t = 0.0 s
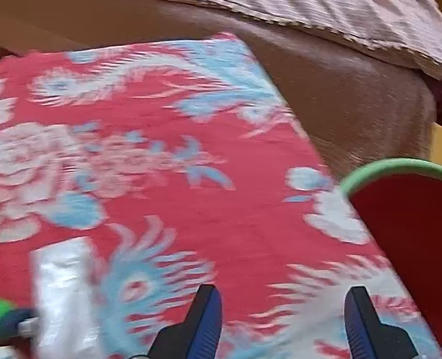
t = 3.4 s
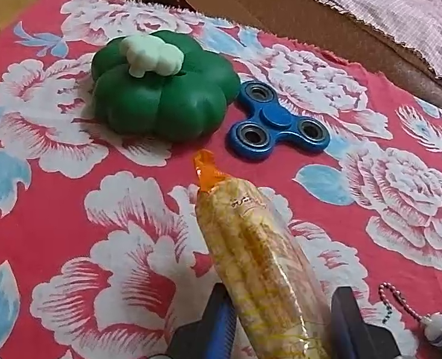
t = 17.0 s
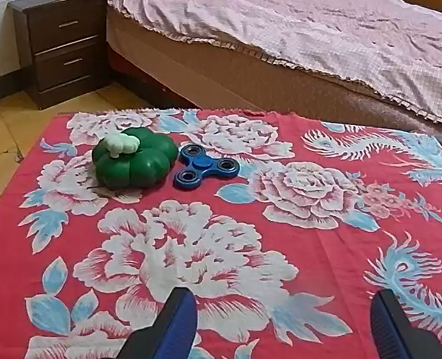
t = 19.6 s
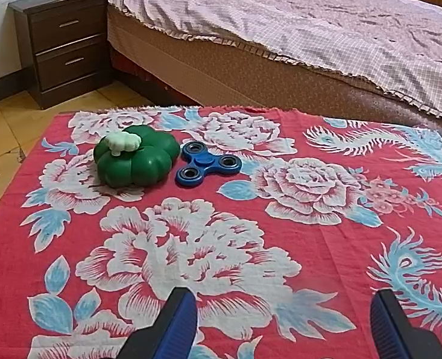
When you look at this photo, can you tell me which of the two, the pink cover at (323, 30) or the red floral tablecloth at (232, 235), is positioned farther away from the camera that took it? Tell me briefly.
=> It would be the pink cover.
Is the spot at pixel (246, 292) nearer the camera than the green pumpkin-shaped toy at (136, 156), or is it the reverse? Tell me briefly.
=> The spot at pixel (246, 292), I think.
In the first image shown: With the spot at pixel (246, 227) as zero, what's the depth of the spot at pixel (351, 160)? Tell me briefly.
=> 48.4 cm farther.
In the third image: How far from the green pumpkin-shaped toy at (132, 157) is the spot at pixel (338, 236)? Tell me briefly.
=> 21.9 cm
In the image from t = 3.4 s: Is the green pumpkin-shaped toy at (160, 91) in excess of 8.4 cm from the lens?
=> Yep
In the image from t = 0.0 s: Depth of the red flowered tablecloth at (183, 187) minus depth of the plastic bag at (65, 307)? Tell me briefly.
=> The red flowered tablecloth at (183, 187) sits 9.0 cm further back.
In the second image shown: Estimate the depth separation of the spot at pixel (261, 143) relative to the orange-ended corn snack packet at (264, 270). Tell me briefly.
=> Around 11.9 cm deeper.
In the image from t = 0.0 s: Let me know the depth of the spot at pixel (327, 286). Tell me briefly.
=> It's roughly 20.4 cm from the lens.
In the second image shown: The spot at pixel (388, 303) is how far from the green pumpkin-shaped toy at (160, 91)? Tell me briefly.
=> It comes to 17.1 cm.
